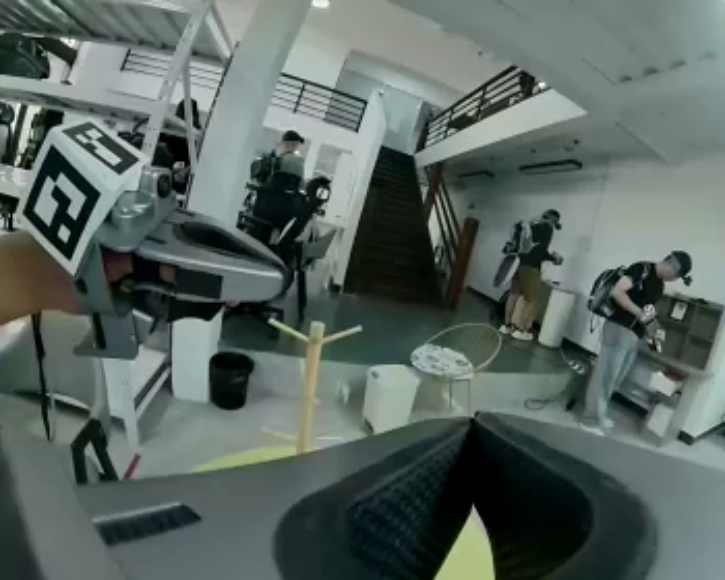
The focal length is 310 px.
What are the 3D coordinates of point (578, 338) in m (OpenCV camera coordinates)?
(2.518, 0.655, 3.119)

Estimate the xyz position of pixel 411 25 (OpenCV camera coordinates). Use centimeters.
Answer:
(69.0, -625.3, 603.0)

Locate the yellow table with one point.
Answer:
(467, 574)

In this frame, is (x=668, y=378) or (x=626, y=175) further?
(x=626, y=175)

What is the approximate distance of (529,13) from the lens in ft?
4.717

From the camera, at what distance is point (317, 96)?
668.2cm

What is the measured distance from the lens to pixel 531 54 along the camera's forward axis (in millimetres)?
1585

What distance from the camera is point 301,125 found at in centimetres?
665.2

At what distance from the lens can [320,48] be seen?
20.724ft

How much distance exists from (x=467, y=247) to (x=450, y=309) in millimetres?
869

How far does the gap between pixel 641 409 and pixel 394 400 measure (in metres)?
2.598

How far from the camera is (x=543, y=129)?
2.601m

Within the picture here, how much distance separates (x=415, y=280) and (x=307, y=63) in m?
5.769

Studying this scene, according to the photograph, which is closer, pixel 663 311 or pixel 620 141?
pixel 663 311

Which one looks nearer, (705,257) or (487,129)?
(705,257)

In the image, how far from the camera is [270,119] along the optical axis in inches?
257.15

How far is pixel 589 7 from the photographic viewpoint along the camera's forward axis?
1114 mm

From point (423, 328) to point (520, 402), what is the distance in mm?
1183
